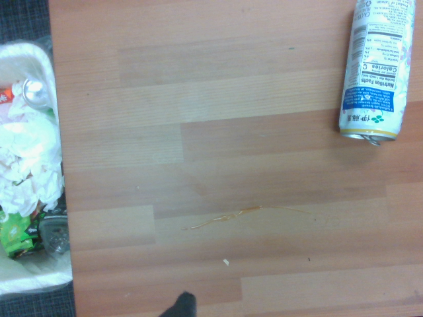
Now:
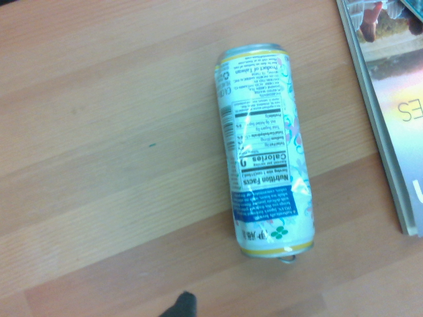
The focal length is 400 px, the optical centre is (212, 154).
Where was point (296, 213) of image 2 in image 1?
[392, 111]
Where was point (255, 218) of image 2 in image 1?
[363, 105]
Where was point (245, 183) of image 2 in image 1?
[362, 80]
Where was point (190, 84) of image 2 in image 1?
[330, 10]
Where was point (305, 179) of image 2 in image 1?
[404, 91]
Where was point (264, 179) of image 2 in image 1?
[376, 82]
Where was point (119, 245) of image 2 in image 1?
[251, 111]
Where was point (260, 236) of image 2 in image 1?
[362, 119]
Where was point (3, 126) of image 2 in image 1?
[194, 8]
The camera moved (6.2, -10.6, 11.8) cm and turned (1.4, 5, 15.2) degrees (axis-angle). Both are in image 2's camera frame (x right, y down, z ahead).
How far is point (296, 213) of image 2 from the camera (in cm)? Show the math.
Same point in image 1: (392, 111)
Lens distortion: small
With the camera's turn undone = (392, 111) rotated by (-1.4, -5, -15.2) degrees = (336, 83)
Parallax in y = 83 - 213 = -130 px
Pixels from centre = 83 - 154 = -71 px
Depth = (focal length × move down - pixels from centre × move ahead) / parallax = (400 × (-10.6) - (-71) × 11.8) / (-130) = (-4240 - (-837.8)) / (-130) = -3402.2 / (-130) = 26.2 cm
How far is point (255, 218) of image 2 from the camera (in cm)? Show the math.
Same point in image 1: (363, 105)
Lens distortion: small
With the camera's turn undone = (363, 105) rotated by (-1.4, -5, -15.2) degrees = (308, 84)
Parallax in y = 84 - 218 = -134 px
Pixels from centre = 84 - 154 = -70 px
Depth = (focal length × move down - pixels from centre × move ahead) / parallax = (400 × (-10.6) - (-70) × 11.8) / (-134) = (-4240 - (-826)) / (-134) = -3414 / (-134) = 25.5 cm
